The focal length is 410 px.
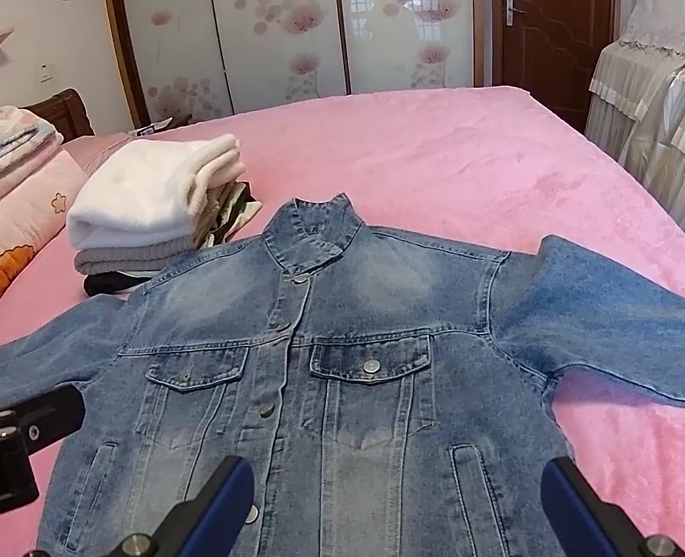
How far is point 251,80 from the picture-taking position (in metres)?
2.20

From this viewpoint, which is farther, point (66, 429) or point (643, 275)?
point (643, 275)

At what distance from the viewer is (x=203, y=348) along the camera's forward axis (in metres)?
0.47

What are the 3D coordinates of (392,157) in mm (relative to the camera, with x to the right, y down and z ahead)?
(106, -280, 902)

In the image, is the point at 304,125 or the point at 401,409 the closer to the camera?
the point at 401,409

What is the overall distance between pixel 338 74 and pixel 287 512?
2.30 meters

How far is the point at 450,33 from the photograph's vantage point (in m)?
1.92

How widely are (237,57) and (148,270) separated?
6.541 ft

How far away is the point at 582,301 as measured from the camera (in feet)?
1.36

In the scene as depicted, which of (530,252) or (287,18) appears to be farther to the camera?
(287,18)

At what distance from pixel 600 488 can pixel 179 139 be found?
1673 millimetres

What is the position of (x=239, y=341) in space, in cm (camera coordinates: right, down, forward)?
(-12.2, 7.0, 46.2)

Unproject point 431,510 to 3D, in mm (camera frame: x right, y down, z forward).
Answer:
(66, 177, 271)

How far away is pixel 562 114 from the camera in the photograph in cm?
259.5

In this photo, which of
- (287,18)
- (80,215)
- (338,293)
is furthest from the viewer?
(287,18)

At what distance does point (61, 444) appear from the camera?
0.39 metres

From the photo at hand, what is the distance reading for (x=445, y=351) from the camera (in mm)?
393

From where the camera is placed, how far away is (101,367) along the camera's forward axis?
469 millimetres

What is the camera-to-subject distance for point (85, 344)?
0.51 meters

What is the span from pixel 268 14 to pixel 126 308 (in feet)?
6.78

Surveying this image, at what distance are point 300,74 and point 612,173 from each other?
1915 mm

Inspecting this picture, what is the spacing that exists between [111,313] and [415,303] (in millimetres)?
467

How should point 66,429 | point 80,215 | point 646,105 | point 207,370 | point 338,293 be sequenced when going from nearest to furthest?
point 66,429 < point 207,370 < point 338,293 < point 80,215 < point 646,105
